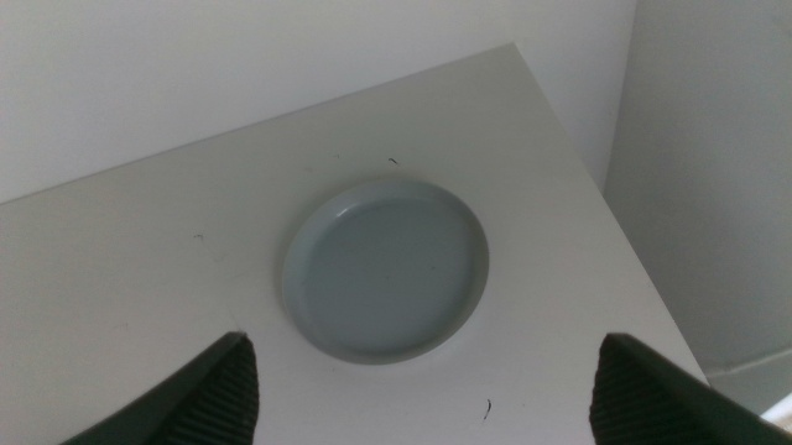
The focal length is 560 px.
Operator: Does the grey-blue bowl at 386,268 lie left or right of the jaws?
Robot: left
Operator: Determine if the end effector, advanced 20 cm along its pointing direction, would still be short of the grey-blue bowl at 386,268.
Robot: Yep.
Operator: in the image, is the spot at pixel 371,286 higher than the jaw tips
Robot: Yep.
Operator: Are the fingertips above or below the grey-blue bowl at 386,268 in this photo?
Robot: Below.
